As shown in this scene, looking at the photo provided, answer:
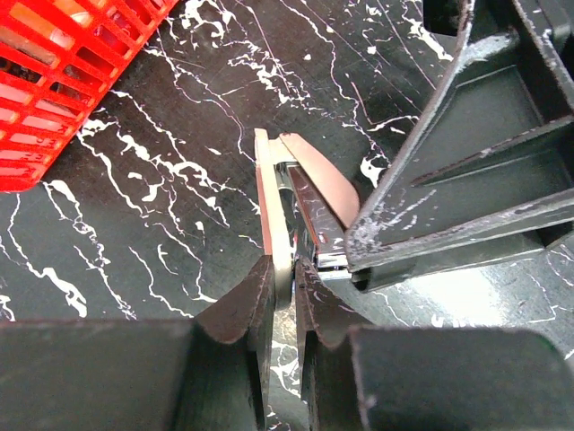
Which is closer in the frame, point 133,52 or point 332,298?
point 332,298

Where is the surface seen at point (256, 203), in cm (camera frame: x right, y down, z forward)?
(-2.5, -1.2, 27.1)

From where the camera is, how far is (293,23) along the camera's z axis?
0.271 meters

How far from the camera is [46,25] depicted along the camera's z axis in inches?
7.82

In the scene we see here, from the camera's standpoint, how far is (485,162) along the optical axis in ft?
0.371

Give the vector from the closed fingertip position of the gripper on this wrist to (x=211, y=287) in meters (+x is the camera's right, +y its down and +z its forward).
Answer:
(-0.059, 0.035, 0.125)

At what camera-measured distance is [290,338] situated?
26.7cm

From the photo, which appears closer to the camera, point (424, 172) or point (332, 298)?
point (332, 298)

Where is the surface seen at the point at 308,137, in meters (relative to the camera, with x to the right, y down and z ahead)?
(0.015, -0.062, 0.268)

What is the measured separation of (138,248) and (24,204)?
0.109m

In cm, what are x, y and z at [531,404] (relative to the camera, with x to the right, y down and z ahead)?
(2.1, 1.6, 2.9)

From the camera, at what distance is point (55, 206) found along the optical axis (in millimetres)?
289

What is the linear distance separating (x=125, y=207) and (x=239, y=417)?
0.249m

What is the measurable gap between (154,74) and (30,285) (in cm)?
20.5

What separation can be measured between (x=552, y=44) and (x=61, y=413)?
0.142 m

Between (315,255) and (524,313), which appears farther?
(524,313)

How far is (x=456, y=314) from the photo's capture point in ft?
0.835

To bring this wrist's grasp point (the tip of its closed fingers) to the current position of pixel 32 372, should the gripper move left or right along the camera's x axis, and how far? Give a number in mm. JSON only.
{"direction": "left", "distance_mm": 21}

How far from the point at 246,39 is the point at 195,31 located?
0.043 meters

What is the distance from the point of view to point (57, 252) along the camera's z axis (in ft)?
0.946

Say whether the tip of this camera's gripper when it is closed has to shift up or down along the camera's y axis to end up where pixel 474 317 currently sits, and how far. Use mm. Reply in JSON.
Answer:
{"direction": "down", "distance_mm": 53}

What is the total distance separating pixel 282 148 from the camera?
20.6 cm

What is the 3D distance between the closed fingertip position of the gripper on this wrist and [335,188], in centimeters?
5.3

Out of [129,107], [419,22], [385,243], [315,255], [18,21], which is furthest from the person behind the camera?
[129,107]

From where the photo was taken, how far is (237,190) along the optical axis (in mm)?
273

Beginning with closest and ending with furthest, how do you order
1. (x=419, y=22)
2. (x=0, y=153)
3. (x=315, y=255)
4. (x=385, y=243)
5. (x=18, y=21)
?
(x=385, y=243), (x=315, y=255), (x=18, y=21), (x=0, y=153), (x=419, y=22)

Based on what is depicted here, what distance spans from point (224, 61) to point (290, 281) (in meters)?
0.213
